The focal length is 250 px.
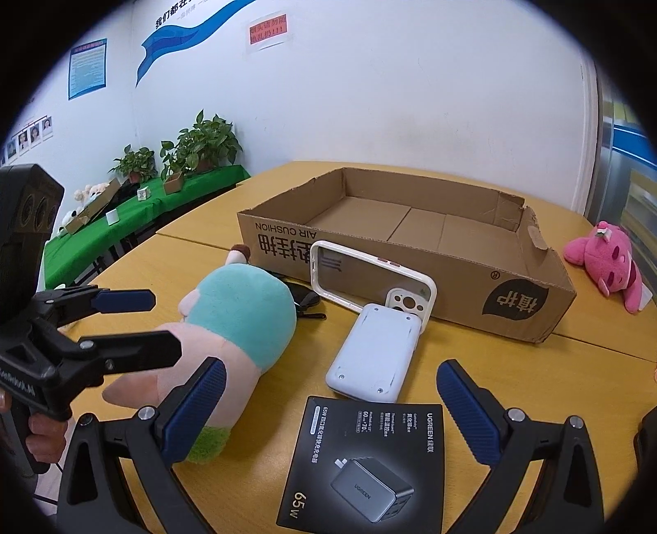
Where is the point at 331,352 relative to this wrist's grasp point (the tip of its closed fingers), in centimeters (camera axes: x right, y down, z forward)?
(0.0, 3.4, 12.5)

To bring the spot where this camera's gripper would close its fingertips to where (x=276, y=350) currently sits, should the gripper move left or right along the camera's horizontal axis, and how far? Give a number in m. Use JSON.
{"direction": "left", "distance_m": 0.042}

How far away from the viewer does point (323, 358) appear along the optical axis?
249mm

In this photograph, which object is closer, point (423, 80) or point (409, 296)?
point (409, 296)

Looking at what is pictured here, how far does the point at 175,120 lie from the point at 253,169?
2.766 feet

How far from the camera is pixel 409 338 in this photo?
0.704 ft

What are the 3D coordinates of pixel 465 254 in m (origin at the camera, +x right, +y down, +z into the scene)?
(0.222, -0.048, 0.370)

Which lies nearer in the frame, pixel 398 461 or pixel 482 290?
pixel 398 461

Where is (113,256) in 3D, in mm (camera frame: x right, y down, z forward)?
(-959, -121, 807)

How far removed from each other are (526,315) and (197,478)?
0.343m

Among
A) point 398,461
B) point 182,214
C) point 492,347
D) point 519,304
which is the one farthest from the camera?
point 182,214

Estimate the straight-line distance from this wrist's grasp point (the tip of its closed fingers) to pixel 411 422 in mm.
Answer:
71

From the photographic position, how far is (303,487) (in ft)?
0.356

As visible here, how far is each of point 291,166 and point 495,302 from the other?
1.046m

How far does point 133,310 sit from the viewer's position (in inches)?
5.59

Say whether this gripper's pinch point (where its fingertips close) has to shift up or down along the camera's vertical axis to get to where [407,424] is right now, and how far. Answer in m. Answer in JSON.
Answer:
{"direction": "down", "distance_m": 0.051}

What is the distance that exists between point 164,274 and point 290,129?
96.6 centimetres

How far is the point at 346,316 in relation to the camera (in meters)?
0.294

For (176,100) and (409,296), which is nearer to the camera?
(409,296)

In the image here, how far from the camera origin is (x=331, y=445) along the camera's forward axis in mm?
127

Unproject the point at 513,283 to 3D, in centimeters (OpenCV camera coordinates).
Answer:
(17.0, 0.0, 18.9)

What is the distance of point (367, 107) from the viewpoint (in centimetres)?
83.5

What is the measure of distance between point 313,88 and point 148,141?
166.4cm

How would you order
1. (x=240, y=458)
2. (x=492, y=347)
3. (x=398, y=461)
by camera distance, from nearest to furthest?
(x=398, y=461), (x=240, y=458), (x=492, y=347)

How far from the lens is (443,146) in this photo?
808mm

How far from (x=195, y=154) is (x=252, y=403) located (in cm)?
125.2

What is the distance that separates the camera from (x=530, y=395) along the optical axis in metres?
0.179
